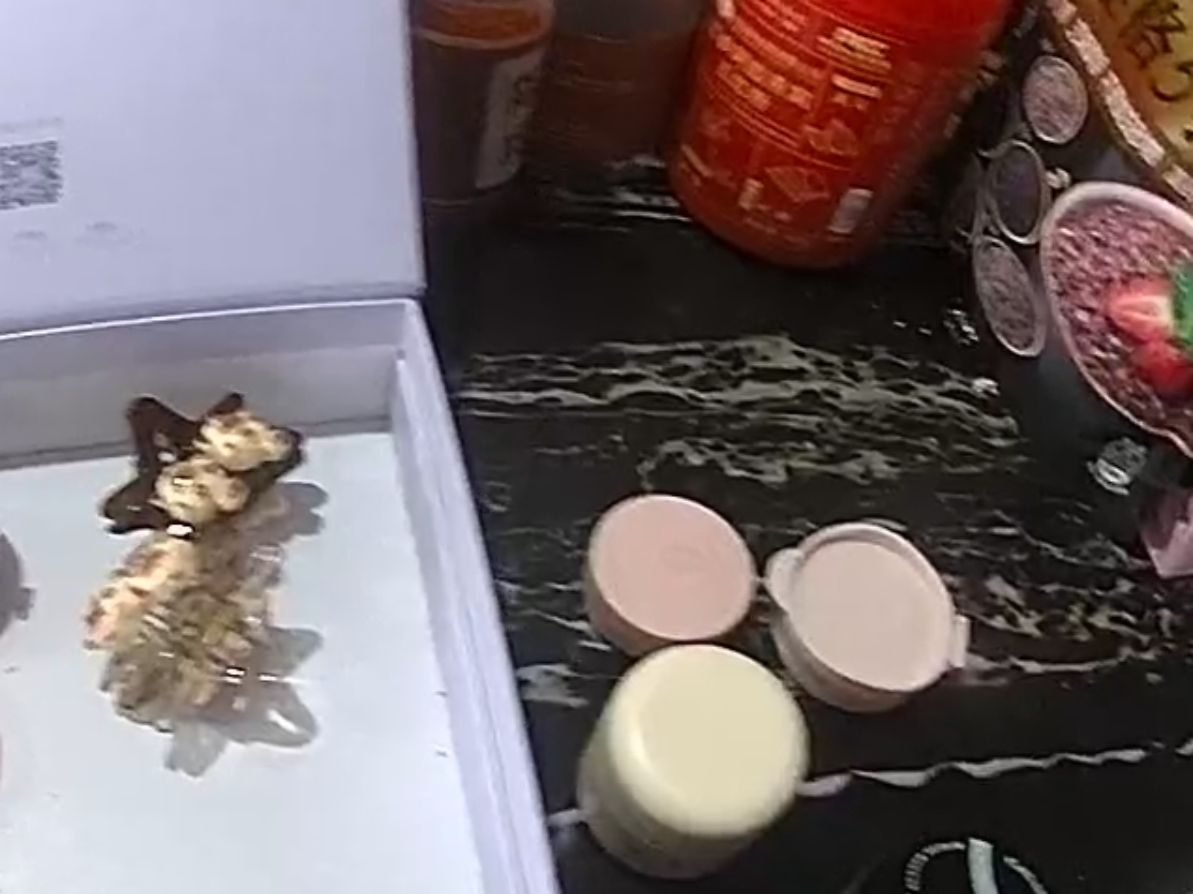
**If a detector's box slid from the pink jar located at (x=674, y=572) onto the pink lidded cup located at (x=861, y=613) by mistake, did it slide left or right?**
Right.

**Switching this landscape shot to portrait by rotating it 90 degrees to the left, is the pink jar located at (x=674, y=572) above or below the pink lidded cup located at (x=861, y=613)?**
Below.

